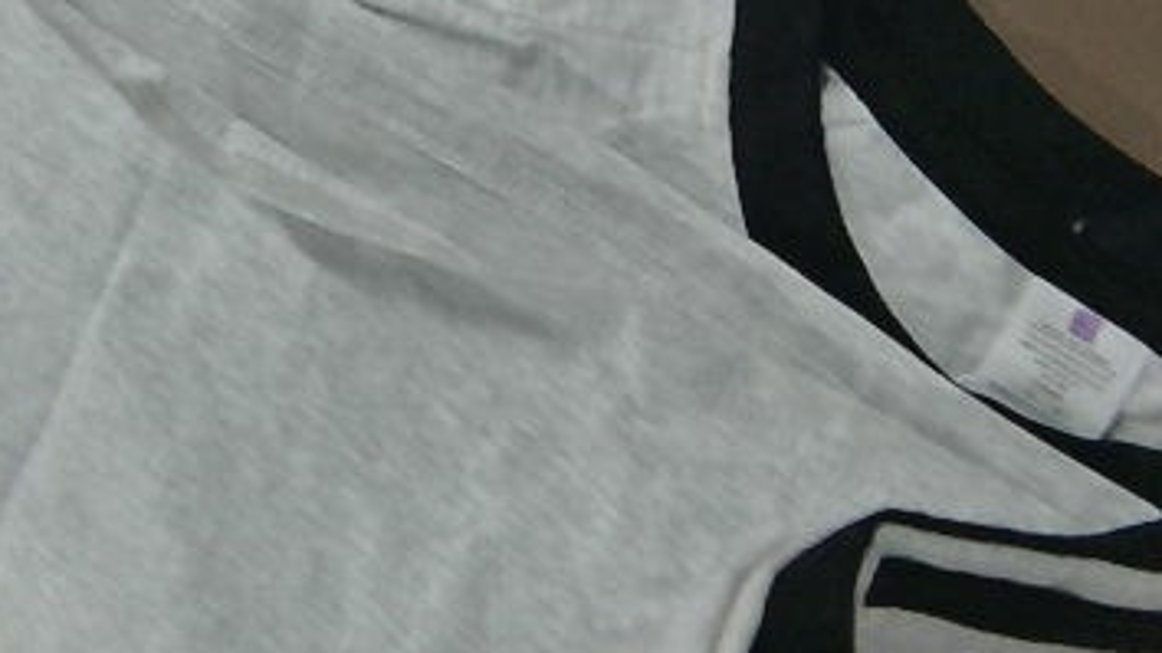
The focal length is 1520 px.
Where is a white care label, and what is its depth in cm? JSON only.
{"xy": [1058, 362], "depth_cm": 29.5}
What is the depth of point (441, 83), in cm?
32.6
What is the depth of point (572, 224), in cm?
31.8
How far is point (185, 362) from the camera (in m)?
0.340
